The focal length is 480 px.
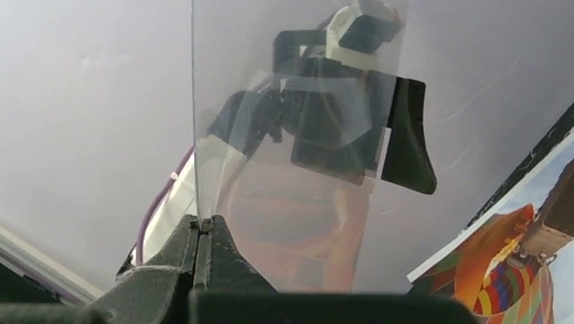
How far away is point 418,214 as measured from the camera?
35.21 inches

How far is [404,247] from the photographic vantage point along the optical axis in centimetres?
90.5

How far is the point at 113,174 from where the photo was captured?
85.2 cm

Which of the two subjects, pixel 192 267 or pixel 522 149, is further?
pixel 522 149

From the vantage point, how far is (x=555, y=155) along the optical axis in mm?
805

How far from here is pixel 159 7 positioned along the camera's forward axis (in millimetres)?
803

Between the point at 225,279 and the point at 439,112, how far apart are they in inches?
32.58

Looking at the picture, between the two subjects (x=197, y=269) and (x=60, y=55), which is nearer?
(x=197, y=269)

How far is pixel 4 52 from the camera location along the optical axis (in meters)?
0.801

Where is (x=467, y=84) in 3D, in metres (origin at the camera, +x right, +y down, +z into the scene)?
(0.303, -0.132, 0.858)

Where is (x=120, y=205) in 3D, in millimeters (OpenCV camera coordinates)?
(-311, 81, 864)

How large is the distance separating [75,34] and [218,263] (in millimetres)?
828

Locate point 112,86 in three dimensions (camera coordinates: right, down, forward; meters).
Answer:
(-0.312, -0.135, 0.823)

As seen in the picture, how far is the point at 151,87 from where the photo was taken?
0.827m

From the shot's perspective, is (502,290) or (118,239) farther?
(118,239)

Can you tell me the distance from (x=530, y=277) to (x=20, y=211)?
853mm

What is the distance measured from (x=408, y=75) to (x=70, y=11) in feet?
1.958

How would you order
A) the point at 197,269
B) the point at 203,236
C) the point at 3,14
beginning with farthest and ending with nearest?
the point at 3,14, the point at 203,236, the point at 197,269

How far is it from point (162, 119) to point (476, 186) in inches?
22.36

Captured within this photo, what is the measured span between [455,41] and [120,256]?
711mm

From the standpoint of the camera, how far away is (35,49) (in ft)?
2.634

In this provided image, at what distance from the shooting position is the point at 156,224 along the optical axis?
52.8 centimetres

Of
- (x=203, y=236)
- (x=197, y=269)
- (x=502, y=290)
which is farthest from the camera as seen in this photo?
(x=502, y=290)
